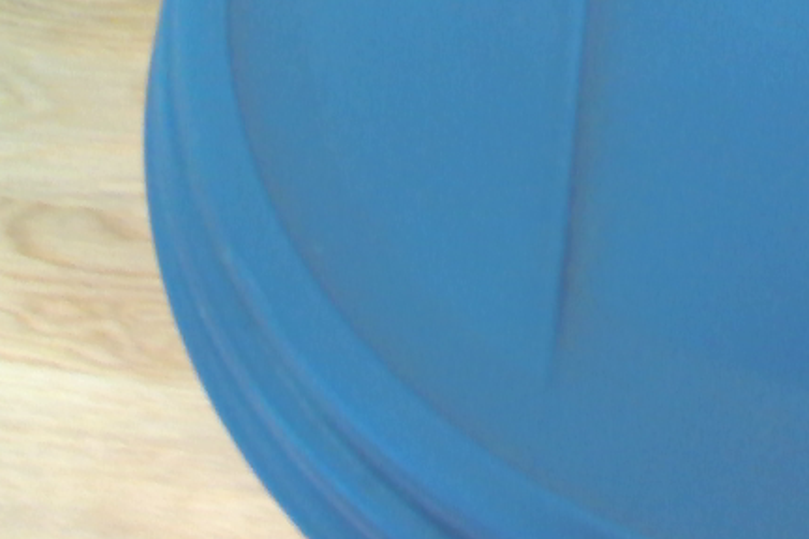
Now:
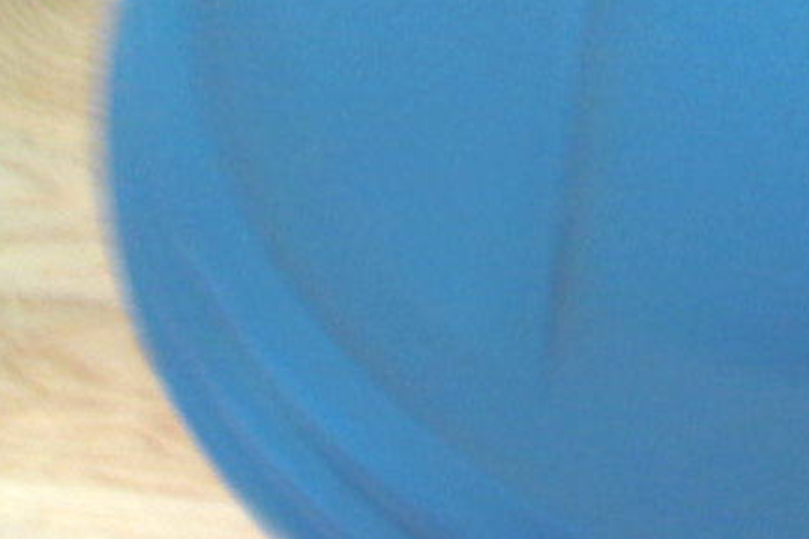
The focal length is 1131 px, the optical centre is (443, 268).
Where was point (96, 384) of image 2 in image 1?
out of view
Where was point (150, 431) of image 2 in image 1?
[24, 313]
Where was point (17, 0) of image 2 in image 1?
out of view
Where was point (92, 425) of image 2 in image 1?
out of view
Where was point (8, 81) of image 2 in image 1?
out of view
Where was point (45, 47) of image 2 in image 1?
out of view
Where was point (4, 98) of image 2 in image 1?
out of view
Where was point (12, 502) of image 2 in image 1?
out of view
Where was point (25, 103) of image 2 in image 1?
out of view
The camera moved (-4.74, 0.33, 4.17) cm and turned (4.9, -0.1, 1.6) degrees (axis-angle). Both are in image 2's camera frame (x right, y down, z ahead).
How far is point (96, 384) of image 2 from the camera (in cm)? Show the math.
Same point in image 1: out of view, so can't triangulate
Depth: about 30.6 cm
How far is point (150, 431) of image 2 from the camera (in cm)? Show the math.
Same point in image 1: (24, 313)
Lens distortion: small
Corrected for the turn = (24, 313) rotated by (-4.9, 0.1, -1.6) degrees = (26, 422)
Shift in x = 26 - 150 = -124 px
Pixels from centre = 26 - 443 = -417 px
Depth = (focal length * move right - pixels from centre * move ahead) / shift = (1131 * (-4.74) - (-417) * 4.17) / (-124) = (-5360.94 - (-1738.89)) / (-124) = -3622.05 / (-124) = 29.2 cm
